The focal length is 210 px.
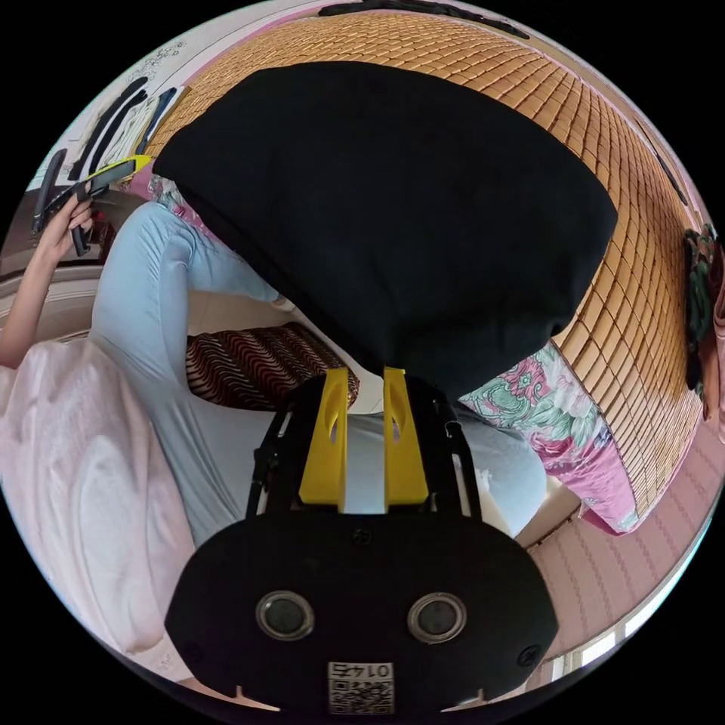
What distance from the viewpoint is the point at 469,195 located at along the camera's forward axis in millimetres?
136

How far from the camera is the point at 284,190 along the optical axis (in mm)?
170
